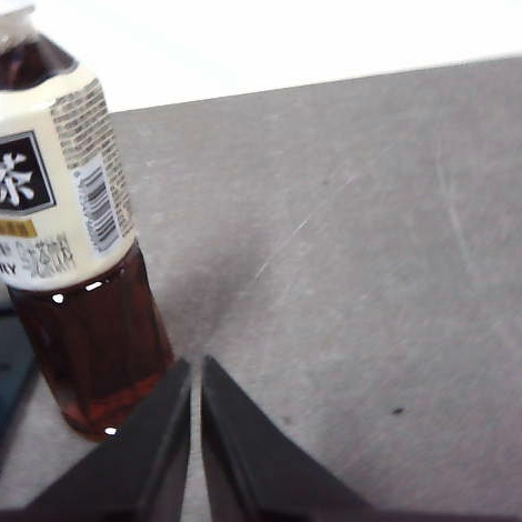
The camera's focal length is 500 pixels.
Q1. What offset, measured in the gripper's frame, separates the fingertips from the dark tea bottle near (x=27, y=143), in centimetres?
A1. For the tool tip to get to the dark tea bottle near (x=27, y=143), move it 5.7 centimetres left, 4.5 centimetres up and 6.9 centimetres forward.

